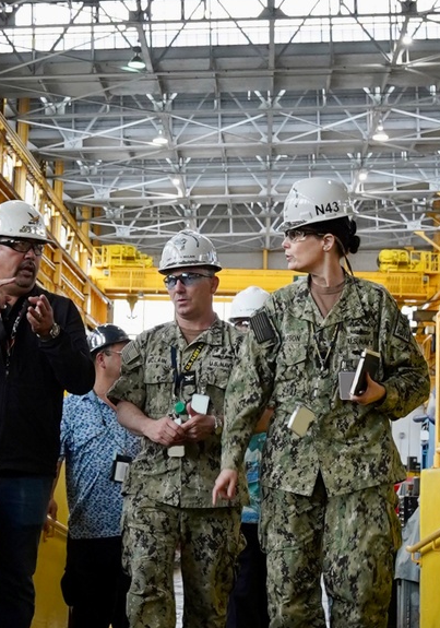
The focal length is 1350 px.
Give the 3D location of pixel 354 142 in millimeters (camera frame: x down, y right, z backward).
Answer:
(-3578, 2797, -28063)

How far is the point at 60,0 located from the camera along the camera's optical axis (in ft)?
71.4

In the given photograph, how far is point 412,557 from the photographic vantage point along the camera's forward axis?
12.0 metres

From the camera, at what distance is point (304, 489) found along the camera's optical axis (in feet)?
16.3

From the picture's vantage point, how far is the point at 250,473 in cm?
661

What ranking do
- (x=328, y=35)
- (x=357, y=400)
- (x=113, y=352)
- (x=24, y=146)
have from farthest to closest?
(x=24, y=146), (x=328, y=35), (x=113, y=352), (x=357, y=400)

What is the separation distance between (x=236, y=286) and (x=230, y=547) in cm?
2666

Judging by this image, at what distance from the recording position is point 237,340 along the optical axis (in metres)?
5.62

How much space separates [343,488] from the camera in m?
4.96

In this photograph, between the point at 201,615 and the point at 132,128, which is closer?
the point at 201,615

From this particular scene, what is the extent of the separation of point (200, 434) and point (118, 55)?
65.5 feet

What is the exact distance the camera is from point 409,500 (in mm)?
16228

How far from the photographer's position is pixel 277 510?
5.04 m

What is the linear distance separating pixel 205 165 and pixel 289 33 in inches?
298

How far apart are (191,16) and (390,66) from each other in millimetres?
3533

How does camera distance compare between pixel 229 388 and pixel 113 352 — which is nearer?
pixel 229 388

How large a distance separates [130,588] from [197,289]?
1.25 metres

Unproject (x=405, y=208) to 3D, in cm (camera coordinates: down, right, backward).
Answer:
(-280, 489, -3560)

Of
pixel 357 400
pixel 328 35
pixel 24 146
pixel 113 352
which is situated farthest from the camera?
pixel 24 146

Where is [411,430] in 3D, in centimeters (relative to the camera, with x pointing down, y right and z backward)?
(184, 301, -2137)

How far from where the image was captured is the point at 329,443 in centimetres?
502

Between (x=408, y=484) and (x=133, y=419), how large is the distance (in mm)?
12273
